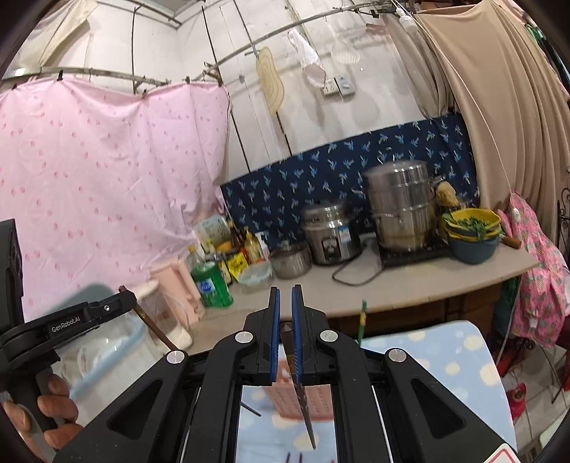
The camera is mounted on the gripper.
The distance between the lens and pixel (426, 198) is 0.664m.
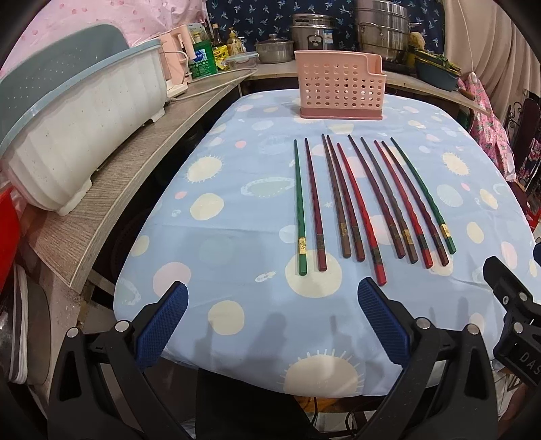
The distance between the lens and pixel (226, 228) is 0.242m.
